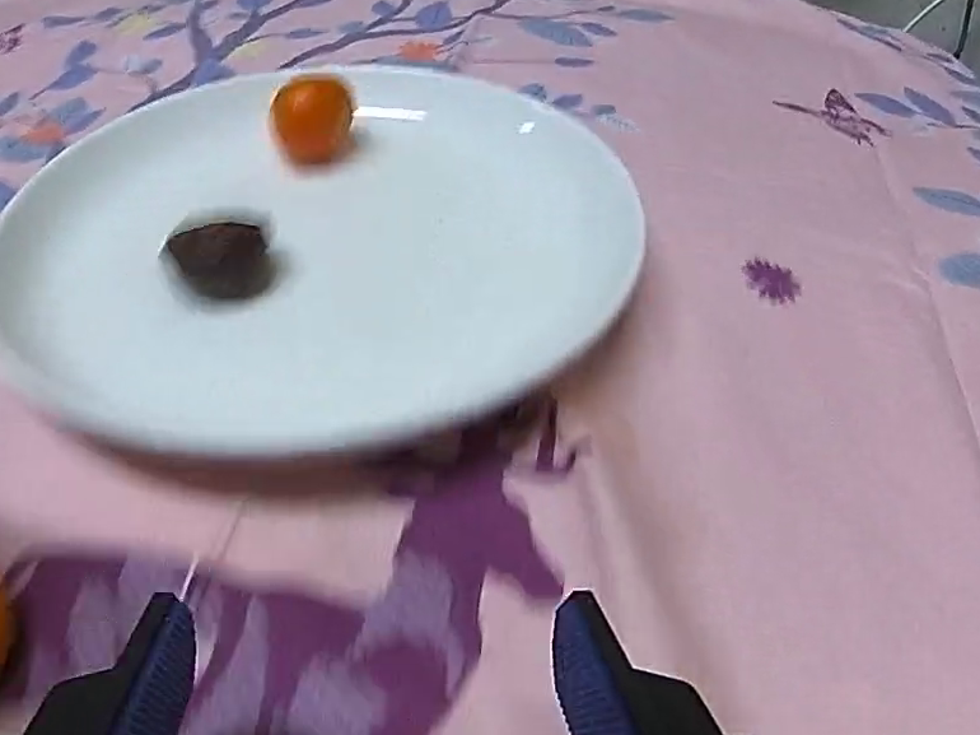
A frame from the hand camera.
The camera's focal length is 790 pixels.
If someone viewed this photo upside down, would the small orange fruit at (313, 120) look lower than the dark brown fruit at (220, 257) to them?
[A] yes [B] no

A

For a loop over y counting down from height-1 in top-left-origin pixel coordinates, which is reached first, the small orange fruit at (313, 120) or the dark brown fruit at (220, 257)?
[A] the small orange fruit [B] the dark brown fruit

B

